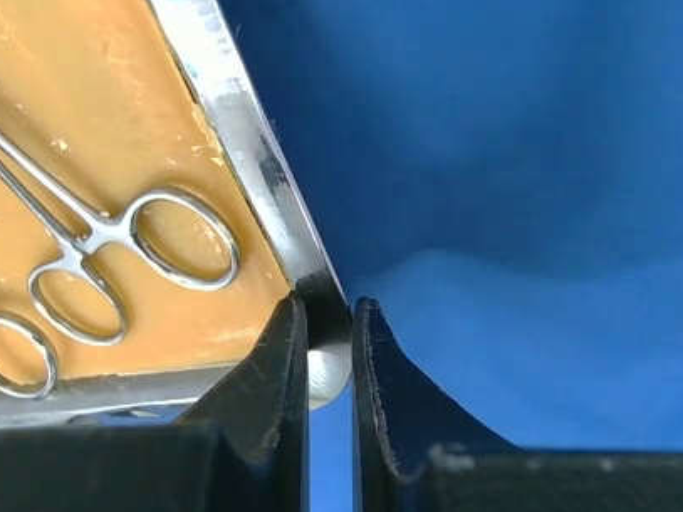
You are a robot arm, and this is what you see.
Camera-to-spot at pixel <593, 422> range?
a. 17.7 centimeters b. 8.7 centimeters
a
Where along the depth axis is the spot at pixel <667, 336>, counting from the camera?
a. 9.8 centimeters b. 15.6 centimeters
b
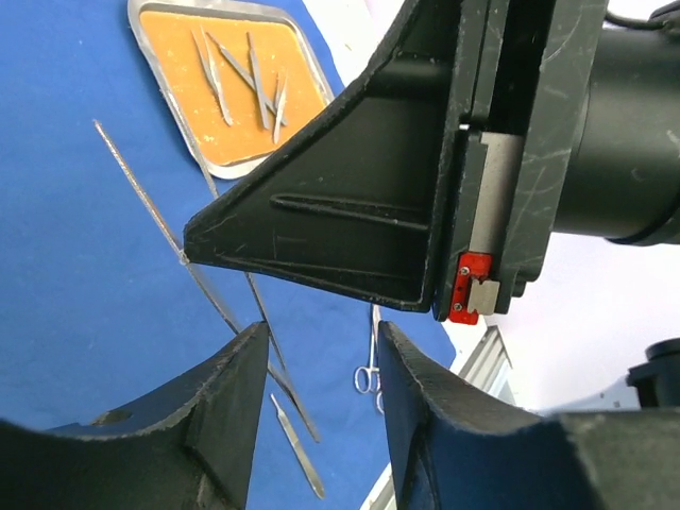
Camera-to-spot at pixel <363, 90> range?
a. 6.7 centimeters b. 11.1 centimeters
b
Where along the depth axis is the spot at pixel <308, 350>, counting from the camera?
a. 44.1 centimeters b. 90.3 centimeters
a
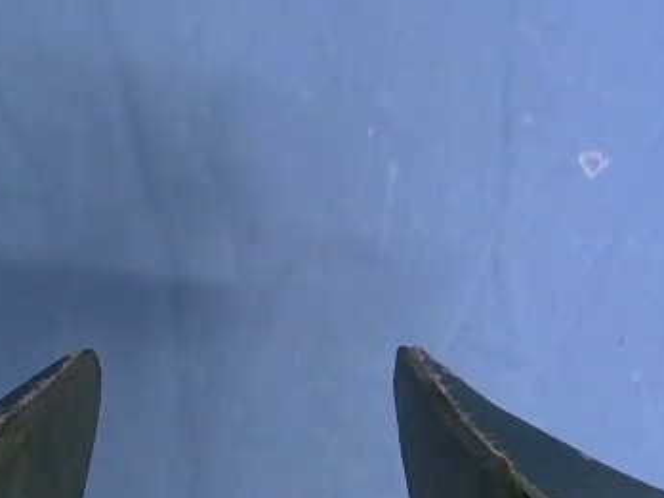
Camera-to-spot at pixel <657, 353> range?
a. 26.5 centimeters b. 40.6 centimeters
a
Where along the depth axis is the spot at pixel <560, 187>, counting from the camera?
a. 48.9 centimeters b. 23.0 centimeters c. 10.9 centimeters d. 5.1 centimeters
b
